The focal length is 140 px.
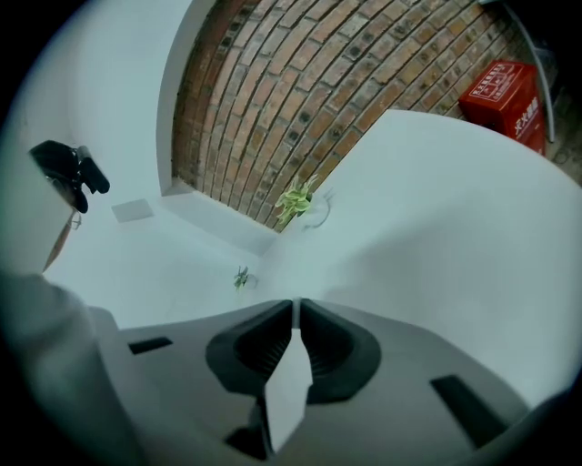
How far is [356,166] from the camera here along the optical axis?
0.237m

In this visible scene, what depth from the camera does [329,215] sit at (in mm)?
247

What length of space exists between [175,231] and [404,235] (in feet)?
3.154

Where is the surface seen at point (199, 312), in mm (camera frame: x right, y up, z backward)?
(-458, -389, -504)

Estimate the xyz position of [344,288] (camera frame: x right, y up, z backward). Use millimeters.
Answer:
(53, -66, -144)

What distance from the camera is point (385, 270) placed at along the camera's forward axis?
0.362ft

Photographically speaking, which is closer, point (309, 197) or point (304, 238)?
point (309, 197)

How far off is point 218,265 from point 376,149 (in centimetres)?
82.0

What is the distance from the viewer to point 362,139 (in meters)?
0.256

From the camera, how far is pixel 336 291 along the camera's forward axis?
5.97 inches

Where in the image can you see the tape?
[288,388]

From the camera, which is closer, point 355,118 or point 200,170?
point 355,118

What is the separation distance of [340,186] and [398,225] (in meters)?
0.164

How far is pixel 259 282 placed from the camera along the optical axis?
1.576ft

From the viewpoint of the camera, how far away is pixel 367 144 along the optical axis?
0.746 ft

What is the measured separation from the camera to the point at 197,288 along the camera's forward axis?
0.560m

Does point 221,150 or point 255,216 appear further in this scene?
point 255,216

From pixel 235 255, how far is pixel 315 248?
619 mm
